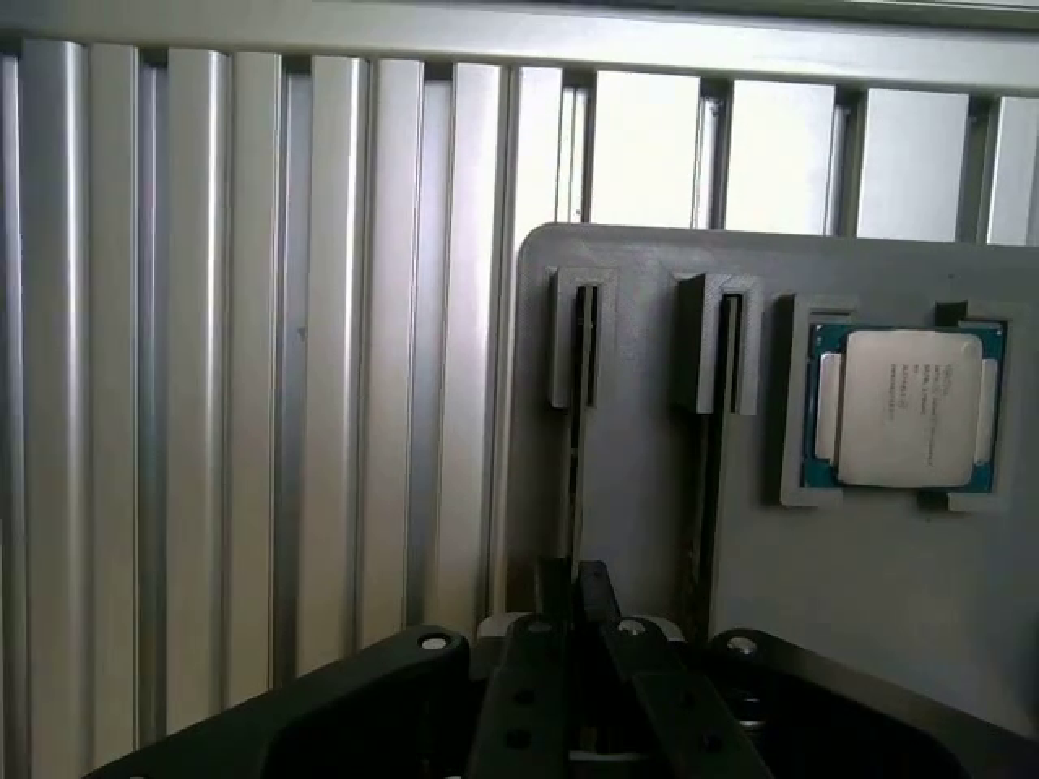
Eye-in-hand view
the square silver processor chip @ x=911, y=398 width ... 38 millimeters
